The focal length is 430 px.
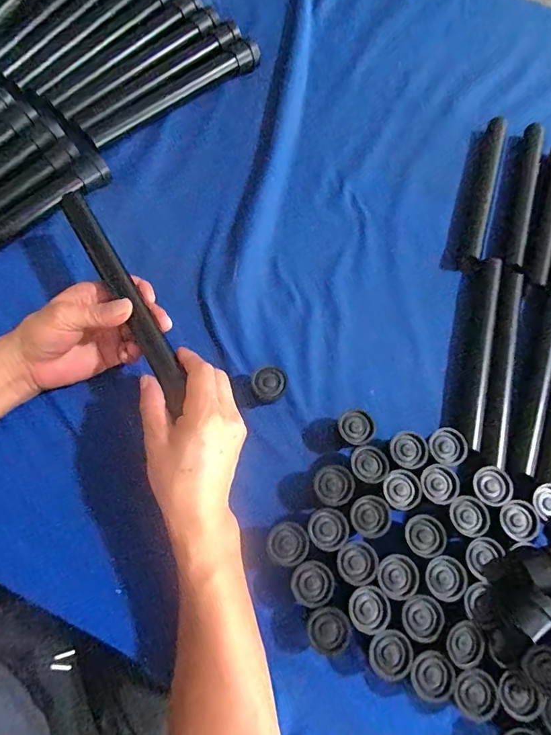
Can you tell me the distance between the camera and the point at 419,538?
0.37 meters

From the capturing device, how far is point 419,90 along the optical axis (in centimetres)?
59.8

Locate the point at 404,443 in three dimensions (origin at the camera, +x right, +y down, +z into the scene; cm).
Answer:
(12.1, 7.2, 40.1)

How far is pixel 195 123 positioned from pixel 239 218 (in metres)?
0.14

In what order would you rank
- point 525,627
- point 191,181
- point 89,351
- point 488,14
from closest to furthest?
1. point 525,627
2. point 89,351
3. point 191,181
4. point 488,14

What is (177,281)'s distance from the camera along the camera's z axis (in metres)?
0.47

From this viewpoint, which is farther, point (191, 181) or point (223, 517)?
point (191, 181)

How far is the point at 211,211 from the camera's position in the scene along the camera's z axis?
1.648 ft

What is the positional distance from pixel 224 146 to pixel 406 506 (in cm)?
45.8

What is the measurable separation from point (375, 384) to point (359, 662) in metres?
0.25

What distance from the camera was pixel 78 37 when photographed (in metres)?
0.54

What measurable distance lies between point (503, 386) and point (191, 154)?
0.44 m

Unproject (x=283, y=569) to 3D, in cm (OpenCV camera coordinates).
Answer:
(0.7, 17.4, 36.1)

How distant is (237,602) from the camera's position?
0.32 metres

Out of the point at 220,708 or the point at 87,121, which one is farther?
the point at 87,121

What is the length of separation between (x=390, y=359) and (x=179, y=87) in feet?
1.39

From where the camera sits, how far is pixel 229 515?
342 millimetres

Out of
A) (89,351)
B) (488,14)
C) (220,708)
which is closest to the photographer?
(220,708)

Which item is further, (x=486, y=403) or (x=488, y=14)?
(x=488, y=14)

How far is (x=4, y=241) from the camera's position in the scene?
46.0cm

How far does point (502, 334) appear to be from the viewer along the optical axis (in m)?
0.46

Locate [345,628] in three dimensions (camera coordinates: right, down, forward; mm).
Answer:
(57, 214, 342)

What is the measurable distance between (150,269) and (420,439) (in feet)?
1.08
